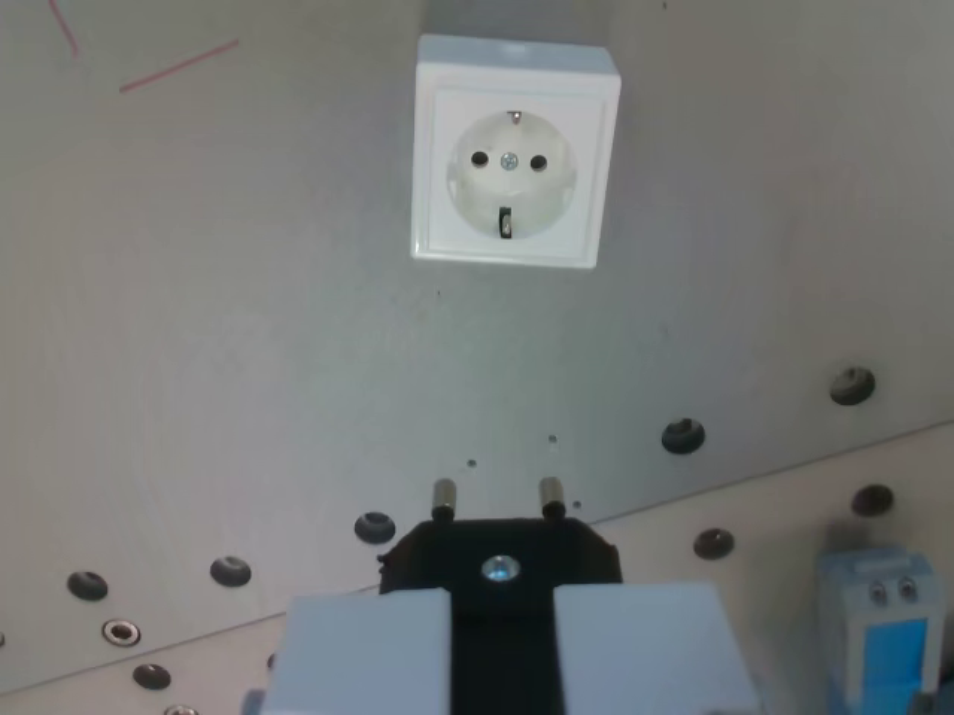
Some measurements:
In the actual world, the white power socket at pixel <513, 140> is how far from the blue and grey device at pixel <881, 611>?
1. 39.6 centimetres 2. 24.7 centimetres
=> 2
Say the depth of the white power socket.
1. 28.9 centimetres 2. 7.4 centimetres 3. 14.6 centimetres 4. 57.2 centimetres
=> 1
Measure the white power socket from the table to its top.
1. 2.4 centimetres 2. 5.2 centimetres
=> 2
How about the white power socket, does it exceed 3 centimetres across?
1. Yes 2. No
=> 1
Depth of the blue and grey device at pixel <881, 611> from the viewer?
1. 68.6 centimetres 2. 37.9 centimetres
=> 2
